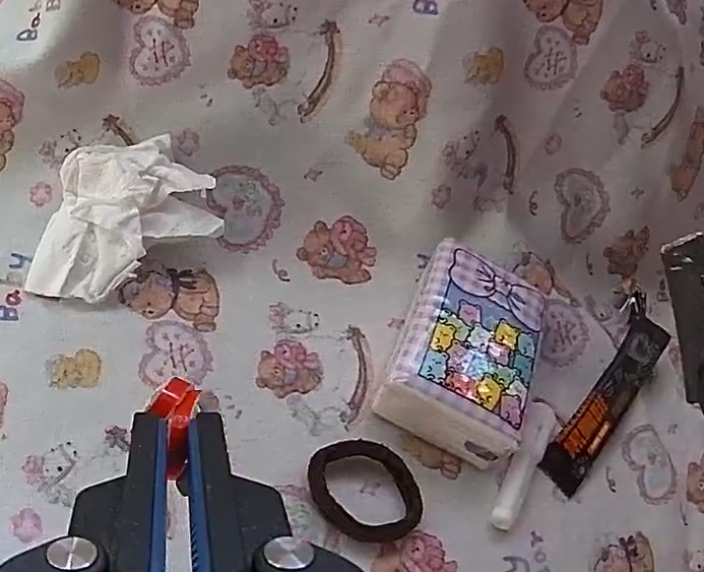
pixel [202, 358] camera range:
0.213 metres
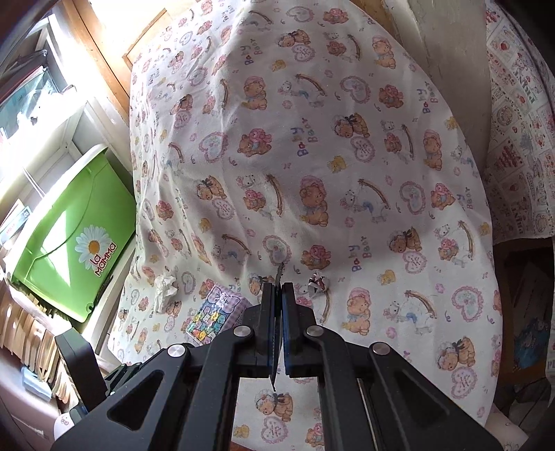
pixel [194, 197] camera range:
0.227 metres
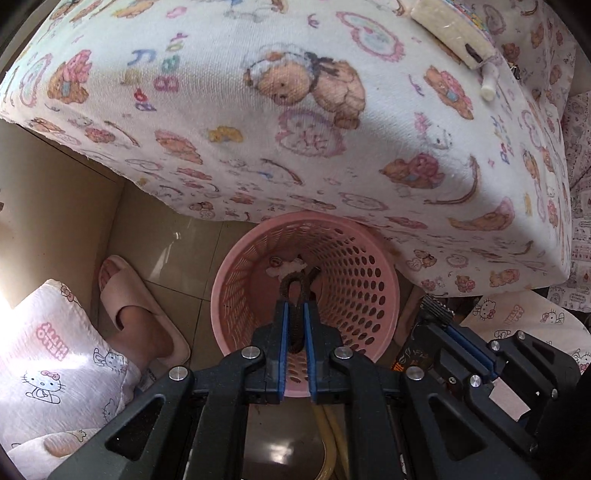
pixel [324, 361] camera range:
0.075 metres
